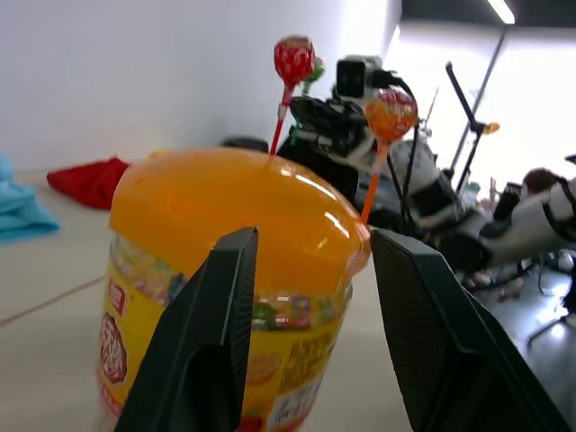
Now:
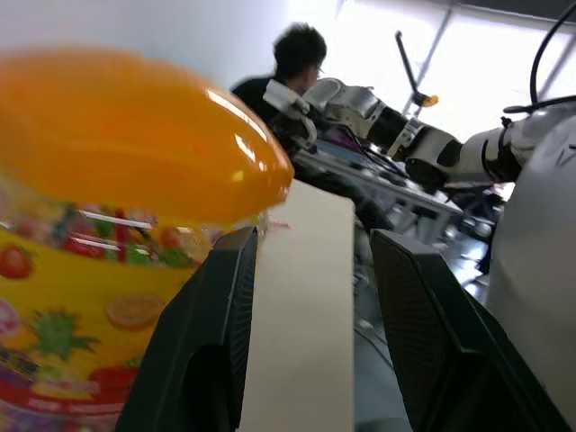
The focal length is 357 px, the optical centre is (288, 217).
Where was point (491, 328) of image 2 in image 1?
on the gripper
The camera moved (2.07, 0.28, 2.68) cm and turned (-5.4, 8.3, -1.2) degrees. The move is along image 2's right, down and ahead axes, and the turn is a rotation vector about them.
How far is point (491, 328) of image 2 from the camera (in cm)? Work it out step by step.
Match in image 1: it moves with the camera, so can't triangulate
Depth: about 6.3 cm
